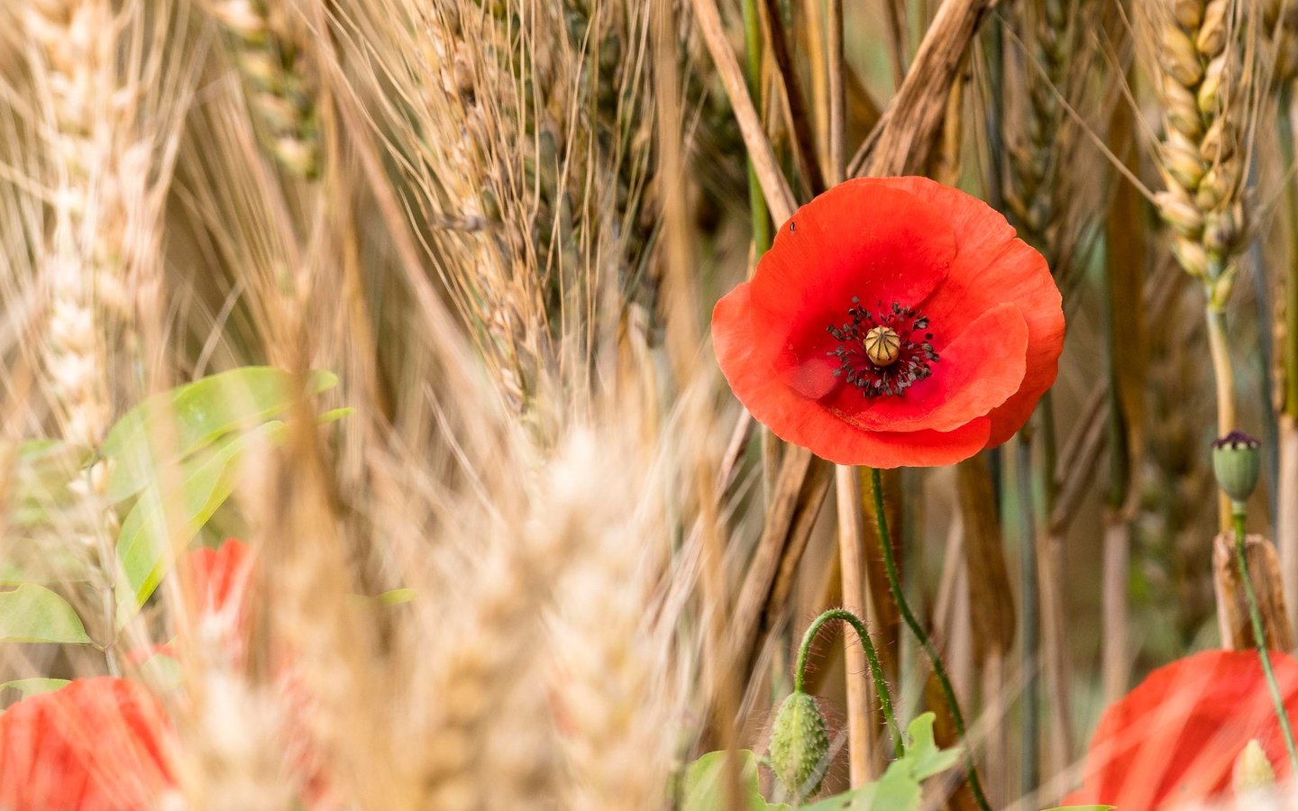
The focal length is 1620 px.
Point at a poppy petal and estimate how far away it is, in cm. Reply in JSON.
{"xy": [994, 285], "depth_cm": 30.9}
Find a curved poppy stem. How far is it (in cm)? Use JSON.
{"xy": [869, 657], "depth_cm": 28.0}
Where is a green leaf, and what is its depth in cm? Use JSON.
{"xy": [197, 421], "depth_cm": 31.5}
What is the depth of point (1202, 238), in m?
0.349
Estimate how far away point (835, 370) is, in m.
0.333
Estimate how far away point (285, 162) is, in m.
0.418
